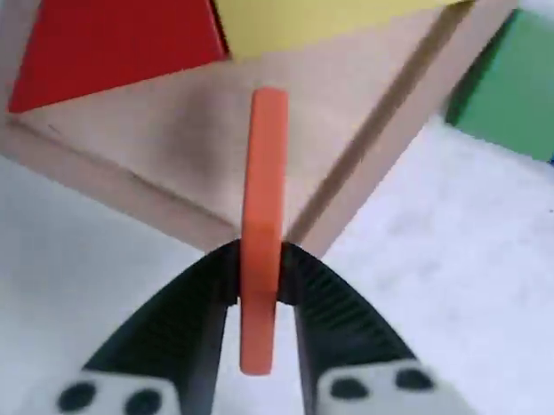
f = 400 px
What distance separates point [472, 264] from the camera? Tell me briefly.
16.6 centimetres from the camera.
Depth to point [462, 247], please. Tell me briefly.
Around 16.4 centimetres.
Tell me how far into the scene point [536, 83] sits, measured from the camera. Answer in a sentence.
I'd say 13.6 centimetres.
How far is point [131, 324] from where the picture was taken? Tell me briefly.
Somewhere near 9.5 centimetres.
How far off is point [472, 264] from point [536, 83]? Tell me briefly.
About 7.2 centimetres, straight-line.
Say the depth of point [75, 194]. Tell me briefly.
Roughly 15.1 centimetres.
